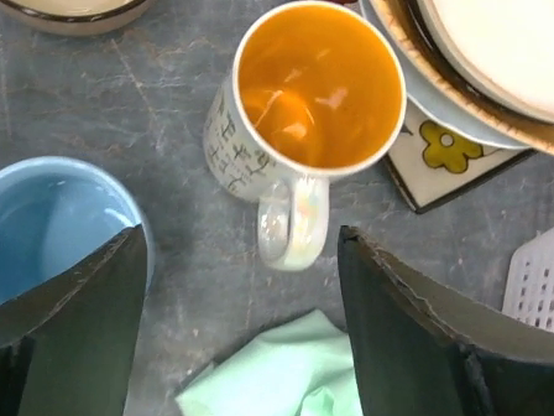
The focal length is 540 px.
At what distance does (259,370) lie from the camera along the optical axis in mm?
321

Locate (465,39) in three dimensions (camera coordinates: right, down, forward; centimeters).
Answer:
(10.3, -9.3, 29.3)

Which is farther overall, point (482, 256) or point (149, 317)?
point (482, 256)

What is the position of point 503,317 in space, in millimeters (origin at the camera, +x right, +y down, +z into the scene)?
(36, 17, 88)

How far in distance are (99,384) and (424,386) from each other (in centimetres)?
6.2

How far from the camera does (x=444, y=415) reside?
0.078m

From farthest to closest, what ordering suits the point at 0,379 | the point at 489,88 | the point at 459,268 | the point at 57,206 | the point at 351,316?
1. the point at 459,268
2. the point at 57,206
3. the point at 489,88
4. the point at 351,316
5. the point at 0,379

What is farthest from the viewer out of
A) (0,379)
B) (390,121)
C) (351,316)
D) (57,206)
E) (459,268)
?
(459,268)

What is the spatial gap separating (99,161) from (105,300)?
24.5cm

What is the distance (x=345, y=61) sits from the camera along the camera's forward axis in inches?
11.36

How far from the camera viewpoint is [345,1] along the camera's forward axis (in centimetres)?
38.5

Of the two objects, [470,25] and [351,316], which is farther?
[470,25]

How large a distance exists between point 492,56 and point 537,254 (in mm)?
141

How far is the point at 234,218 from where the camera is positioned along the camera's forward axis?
1.167 feet

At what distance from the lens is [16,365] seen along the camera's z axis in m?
0.069

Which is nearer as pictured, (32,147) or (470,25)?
(470,25)

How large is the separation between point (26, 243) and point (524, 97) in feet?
0.979

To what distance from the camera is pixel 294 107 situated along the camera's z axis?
357 mm

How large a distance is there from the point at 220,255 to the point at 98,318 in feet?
0.805

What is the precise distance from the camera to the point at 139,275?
0.142 meters

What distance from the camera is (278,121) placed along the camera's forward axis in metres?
0.359

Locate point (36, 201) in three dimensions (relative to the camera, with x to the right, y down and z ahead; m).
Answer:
(-0.145, -0.004, 0.314)

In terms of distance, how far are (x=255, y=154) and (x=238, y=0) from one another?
172mm
